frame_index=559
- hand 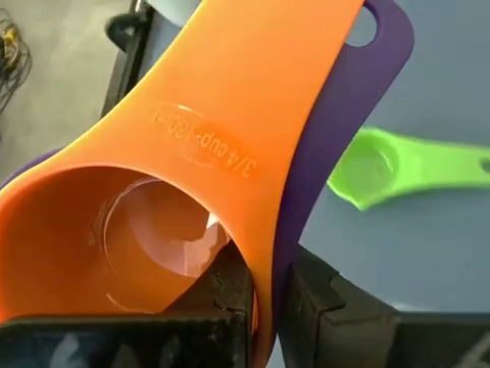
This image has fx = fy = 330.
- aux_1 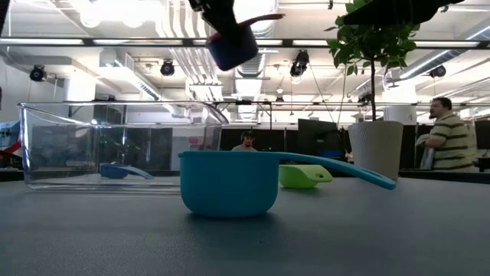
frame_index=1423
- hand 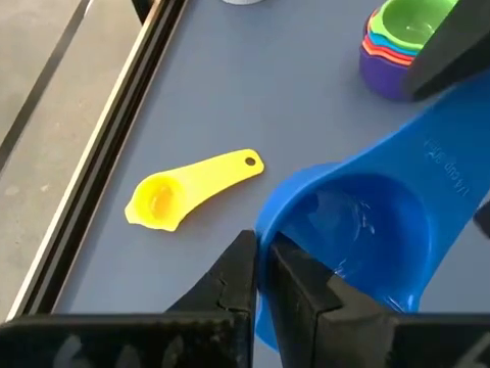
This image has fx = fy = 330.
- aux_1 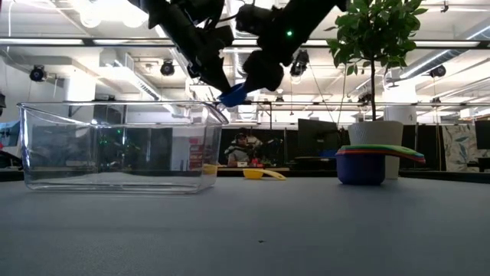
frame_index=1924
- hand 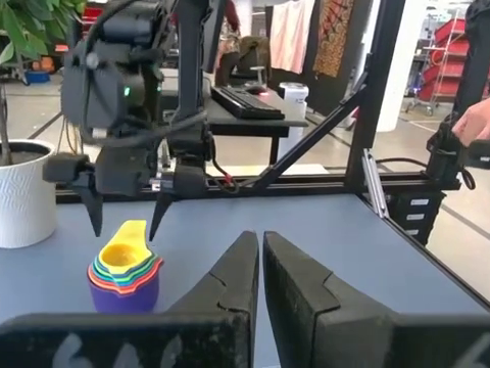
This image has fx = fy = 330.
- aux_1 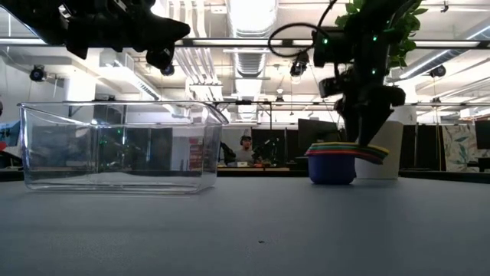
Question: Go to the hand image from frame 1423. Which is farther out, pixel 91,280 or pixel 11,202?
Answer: pixel 11,202

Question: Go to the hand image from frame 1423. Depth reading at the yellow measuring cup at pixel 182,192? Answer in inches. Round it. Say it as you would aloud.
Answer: twelve inches

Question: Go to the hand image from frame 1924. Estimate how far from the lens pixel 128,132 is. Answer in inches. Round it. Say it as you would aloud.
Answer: thirteen inches

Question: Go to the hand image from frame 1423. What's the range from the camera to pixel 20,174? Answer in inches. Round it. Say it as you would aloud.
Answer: fifty-six inches

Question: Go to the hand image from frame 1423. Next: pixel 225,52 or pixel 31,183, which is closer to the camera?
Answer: pixel 225,52

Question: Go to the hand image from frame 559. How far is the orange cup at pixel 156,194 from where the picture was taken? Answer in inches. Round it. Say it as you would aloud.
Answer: five inches

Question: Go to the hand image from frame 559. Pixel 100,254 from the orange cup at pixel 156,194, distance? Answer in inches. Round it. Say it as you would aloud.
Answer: one inch

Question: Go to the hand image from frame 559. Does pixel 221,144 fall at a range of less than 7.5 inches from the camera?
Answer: yes

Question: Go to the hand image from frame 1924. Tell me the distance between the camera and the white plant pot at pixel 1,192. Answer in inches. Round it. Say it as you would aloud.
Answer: seventeen inches

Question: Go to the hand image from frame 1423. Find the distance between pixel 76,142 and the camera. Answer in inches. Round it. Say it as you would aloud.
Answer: fifty-seven inches

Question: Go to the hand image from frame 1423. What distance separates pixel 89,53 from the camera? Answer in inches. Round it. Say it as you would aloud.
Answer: sixty-four inches

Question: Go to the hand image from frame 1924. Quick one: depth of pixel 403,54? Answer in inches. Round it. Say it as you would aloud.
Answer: one hundred fifty-six inches

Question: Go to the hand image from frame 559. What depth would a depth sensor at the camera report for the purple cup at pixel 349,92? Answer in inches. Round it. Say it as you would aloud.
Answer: four inches

